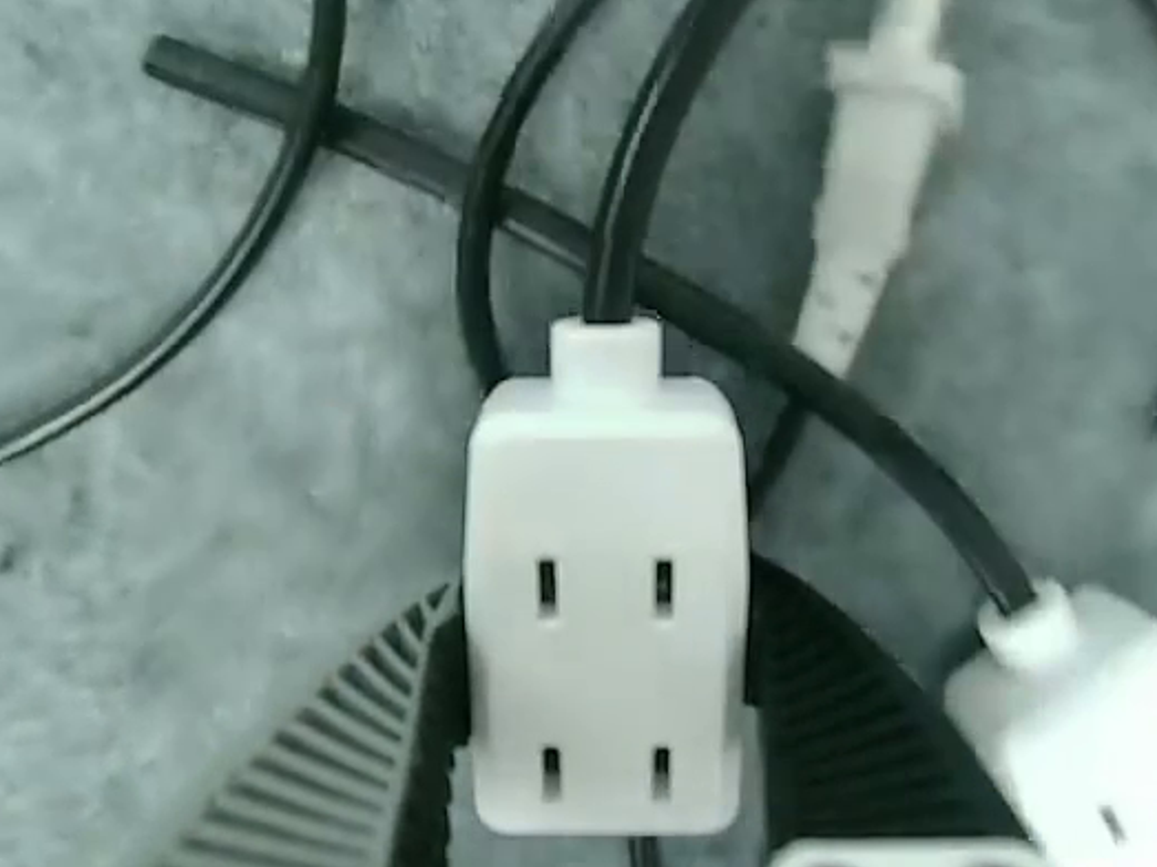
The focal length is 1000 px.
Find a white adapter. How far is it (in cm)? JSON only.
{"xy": [605, 503], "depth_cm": 10.1}
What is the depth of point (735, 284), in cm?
12.7
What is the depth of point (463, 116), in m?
0.12
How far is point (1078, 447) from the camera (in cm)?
13.4
